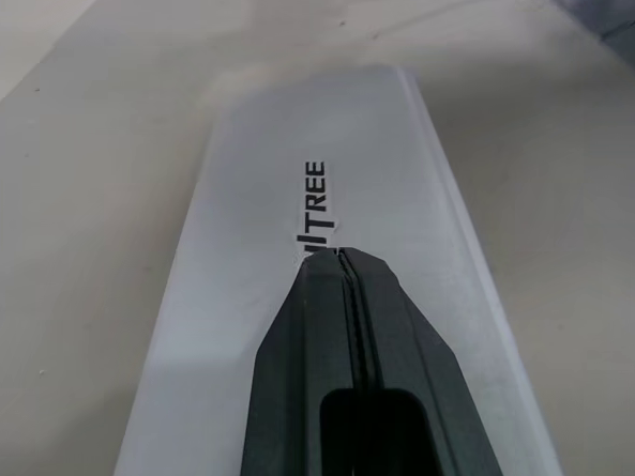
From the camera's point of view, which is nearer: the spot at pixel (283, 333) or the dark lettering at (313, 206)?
I'd say the spot at pixel (283, 333).

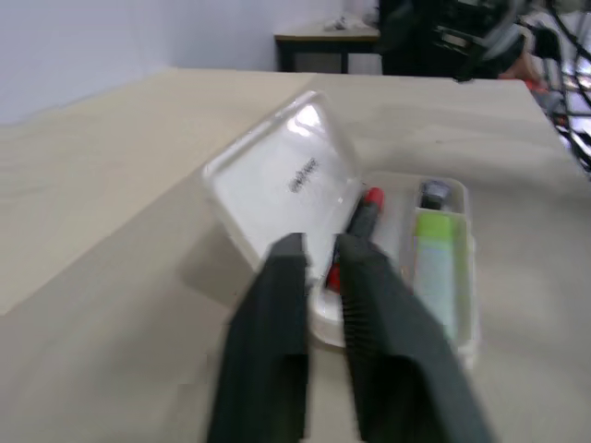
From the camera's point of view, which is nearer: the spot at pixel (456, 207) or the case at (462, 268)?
I'd say the case at (462, 268).

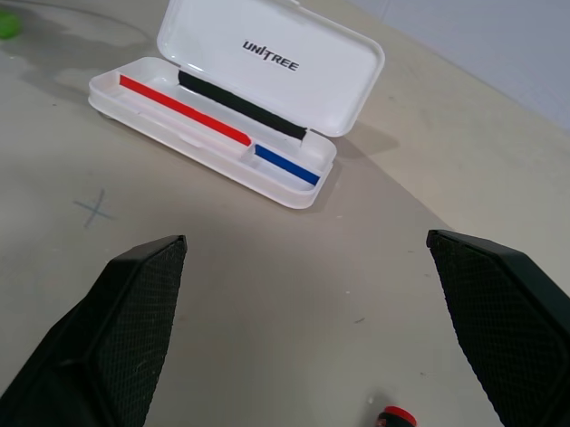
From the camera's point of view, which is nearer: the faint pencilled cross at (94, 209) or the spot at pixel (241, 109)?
I'd say the faint pencilled cross at (94, 209).

